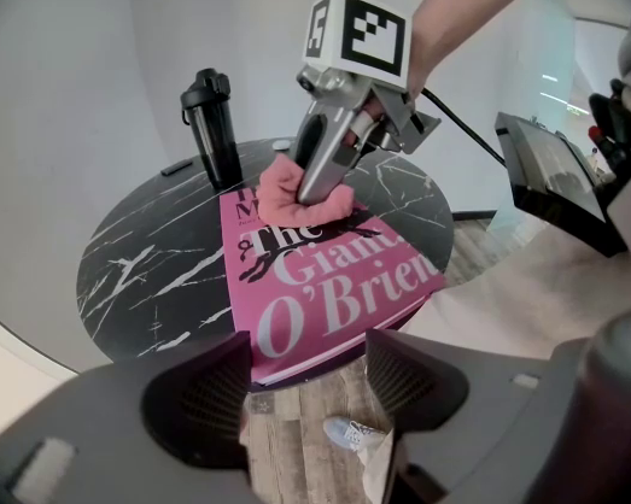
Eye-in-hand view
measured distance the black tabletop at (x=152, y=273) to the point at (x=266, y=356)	7.5 in.
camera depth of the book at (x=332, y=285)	5.3 in.
